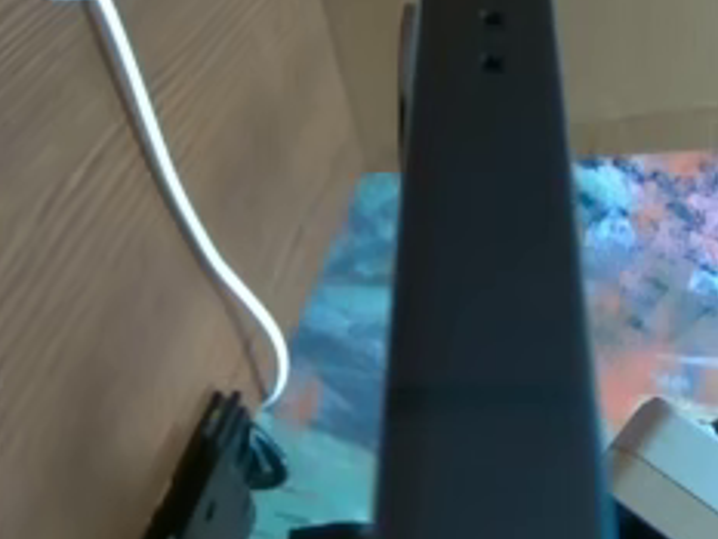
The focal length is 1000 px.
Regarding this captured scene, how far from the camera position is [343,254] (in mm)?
1126

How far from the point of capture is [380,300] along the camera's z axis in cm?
115.1

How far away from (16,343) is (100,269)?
0.083m

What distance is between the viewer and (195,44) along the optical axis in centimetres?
71.0

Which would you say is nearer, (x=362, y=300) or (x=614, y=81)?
(x=614, y=81)

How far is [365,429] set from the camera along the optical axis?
1.278 meters

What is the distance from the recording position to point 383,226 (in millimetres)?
1099

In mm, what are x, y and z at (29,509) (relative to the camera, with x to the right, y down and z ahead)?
(-159, 118, 522)

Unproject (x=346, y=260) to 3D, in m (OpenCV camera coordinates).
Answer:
(-0.010, -0.011, 1.128)

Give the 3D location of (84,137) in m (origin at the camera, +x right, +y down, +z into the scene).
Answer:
(-0.150, -0.074, 0.582)

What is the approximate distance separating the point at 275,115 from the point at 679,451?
694mm

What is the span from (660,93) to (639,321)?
0.292 m

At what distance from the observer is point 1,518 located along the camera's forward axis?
0.503 meters

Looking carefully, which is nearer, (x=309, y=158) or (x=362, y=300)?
(x=309, y=158)

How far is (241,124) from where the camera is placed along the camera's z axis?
77.3cm

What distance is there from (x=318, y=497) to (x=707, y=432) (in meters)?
0.645

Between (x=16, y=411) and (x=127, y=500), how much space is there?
113mm

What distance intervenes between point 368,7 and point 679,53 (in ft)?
0.981

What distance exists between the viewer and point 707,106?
92.6 centimetres

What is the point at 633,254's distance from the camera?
1.065 m
